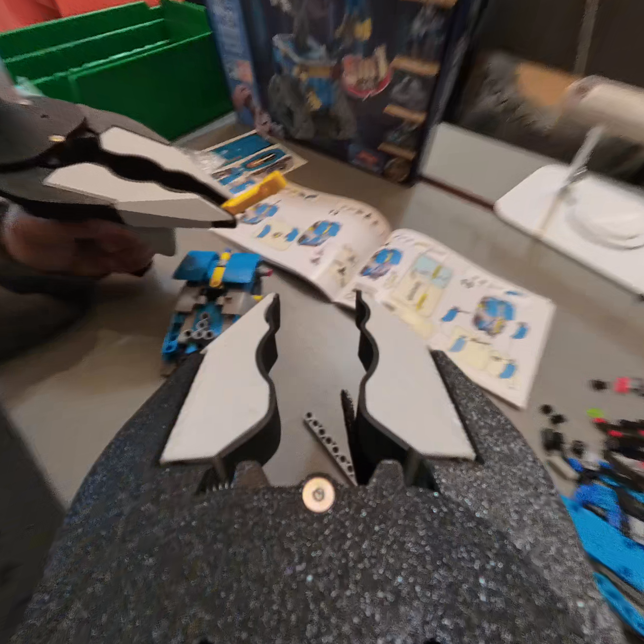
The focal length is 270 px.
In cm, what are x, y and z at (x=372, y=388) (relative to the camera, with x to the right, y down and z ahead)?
(1.5, 1.9, 7.9)

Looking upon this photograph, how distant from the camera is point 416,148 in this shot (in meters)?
0.331

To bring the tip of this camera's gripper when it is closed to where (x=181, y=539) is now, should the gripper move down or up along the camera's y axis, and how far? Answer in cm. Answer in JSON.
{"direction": "down", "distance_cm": 5.2}

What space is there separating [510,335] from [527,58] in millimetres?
259

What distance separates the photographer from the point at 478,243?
324 mm

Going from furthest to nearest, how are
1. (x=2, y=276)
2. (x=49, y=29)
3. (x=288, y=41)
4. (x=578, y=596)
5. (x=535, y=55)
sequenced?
1. (x=49, y=29)
2. (x=288, y=41)
3. (x=535, y=55)
4. (x=2, y=276)
5. (x=578, y=596)

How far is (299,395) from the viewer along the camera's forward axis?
0.229m

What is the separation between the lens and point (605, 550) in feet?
0.563

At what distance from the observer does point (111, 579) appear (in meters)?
0.042

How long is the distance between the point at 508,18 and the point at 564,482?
40.4 cm

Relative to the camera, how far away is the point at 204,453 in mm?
63

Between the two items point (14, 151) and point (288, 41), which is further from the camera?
point (288, 41)

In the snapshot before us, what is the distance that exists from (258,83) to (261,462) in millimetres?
493

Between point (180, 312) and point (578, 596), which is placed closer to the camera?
point (578, 596)

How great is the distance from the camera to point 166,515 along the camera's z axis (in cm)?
4.9

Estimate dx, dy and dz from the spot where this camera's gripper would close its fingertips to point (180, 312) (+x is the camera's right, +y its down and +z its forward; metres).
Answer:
(-0.112, 0.008, 0.062)

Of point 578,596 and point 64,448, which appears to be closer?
point 578,596

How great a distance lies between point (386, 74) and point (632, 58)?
19.9cm

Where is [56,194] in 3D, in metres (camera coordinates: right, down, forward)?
(-0.146, -0.070, 0.149)

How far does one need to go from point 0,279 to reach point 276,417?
0.887 ft

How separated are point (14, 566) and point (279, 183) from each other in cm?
26.8

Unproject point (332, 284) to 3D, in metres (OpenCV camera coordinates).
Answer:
(0.011, -0.038, 0.276)

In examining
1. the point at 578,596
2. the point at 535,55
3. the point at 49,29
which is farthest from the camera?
the point at 49,29

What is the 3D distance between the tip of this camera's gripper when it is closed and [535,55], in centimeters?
31.7

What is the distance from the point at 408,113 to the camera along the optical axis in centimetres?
30.5

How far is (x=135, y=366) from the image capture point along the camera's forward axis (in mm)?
241

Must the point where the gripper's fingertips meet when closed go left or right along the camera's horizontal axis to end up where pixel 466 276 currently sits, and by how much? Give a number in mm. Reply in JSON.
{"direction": "right", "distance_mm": 155}
